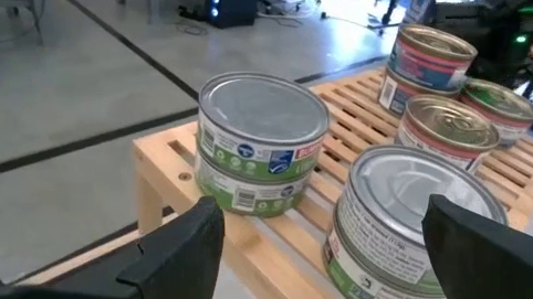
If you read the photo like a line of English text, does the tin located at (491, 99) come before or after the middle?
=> after
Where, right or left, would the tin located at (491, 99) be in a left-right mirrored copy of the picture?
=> left
